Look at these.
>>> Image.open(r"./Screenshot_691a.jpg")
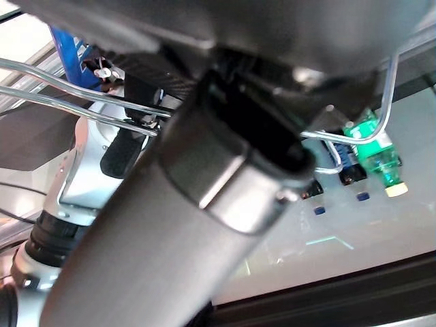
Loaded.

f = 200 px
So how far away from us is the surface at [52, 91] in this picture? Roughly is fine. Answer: 671mm
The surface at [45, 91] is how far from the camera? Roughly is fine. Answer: 675mm
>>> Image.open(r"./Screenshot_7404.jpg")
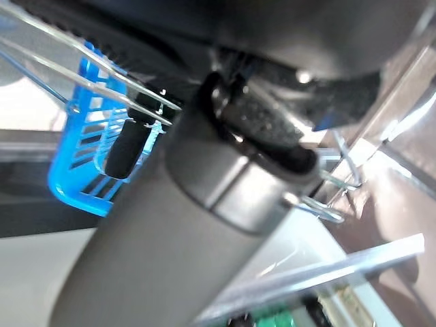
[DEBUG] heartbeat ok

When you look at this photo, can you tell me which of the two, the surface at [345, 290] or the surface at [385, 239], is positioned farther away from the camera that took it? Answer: the surface at [385, 239]
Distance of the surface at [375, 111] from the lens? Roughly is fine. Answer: 772mm
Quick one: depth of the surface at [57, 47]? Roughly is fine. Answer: 471mm
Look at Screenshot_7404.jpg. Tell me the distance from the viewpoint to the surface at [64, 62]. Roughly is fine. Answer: 494mm
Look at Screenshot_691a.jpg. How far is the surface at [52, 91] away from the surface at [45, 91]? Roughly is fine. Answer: 30mm
